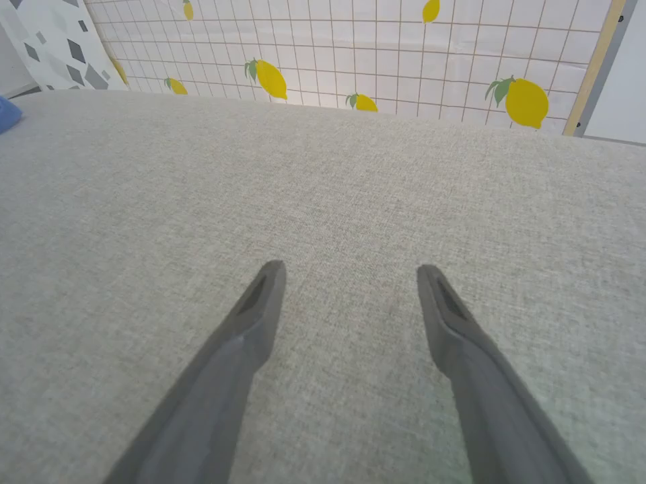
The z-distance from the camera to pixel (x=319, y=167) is 191 mm.
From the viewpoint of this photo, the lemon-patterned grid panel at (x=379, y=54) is 687 mm away.
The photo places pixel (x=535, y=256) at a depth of 127 mm.
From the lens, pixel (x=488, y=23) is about 569 mm away.
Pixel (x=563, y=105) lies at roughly 594 mm from the camera.
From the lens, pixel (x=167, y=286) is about 132 mm away.
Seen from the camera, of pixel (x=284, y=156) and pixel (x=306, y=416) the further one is pixel (x=284, y=156).
